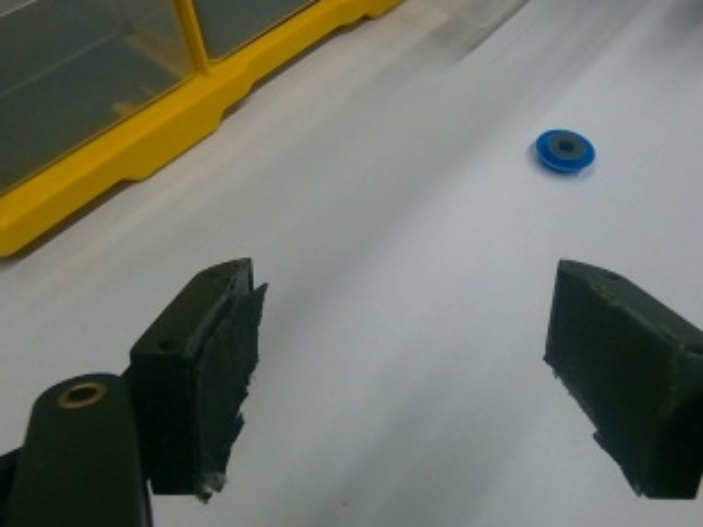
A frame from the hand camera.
Q1. From where this photo was taken, how far away is the blue disc near (x=564, y=149)?
Options: 5.0 inches | 9.9 inches | 19.9 inches | 39.8 inches
A1. 9.9 inches

Q2. From this vantage point, how far off is pixel (x=325, y=263)?
Options: 5.7 inches | 13.2 inches | 8.7 inches | 3.8 inches
A2. 8.7 inches

Q3. quick check: pixel (x=62, y=108) or pixel (x=396, y=112) closer to cam?
Options: pixel (x=62, y=108) | pixel (x=396, y=112)
A3. pixel (x=62, y=108)

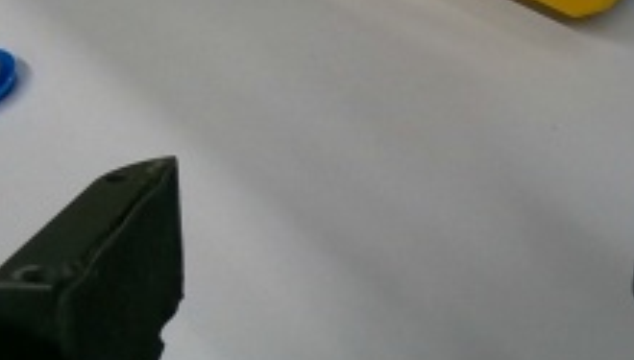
Q4. From where this photo was taken, how far away is pixel (x=321, y=197)?
Options: 15.5 inches | 7.9 inches | 11.0 inches | 5.6 inches
A4. 7.9 inches

Q5. From this vantage point, how far off is pixel (x=442, y=133)?
Options: 4.9 inches | 8.1 inches | 13.4 inches
A5. 8.1 inches

Q6. quick check: pixel (x=632, y=352) or pixel (x=70, y=33) closer to cam?
Options: pixel (x=632, y=352) | pixel (x=70, y=33)
A6. pixel (x=632, y=352)

